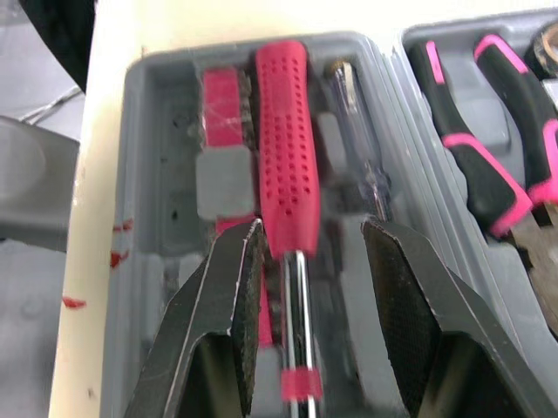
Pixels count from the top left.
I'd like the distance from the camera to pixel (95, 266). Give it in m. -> around 0.144 meters
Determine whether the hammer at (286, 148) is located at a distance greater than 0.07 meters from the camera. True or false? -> true
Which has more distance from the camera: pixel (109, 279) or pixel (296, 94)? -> pixel (296, 94)
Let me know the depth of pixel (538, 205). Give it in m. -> around 0.125 meters
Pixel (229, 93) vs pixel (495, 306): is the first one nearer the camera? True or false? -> false
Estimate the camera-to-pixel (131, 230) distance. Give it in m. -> around 0.129 meters
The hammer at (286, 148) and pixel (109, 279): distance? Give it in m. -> around 0.080 meters
